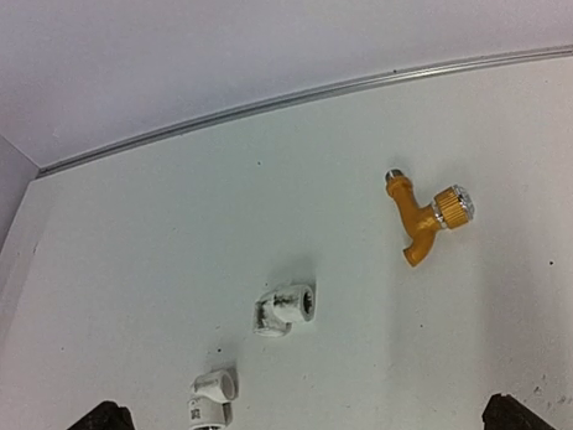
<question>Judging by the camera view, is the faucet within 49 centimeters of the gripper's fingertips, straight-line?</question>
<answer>yep</answer>
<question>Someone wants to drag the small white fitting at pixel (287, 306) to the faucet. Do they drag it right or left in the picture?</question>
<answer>right</answer>
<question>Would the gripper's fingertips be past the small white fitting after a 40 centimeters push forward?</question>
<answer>yep</answer>
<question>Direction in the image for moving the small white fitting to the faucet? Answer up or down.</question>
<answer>up</answer>
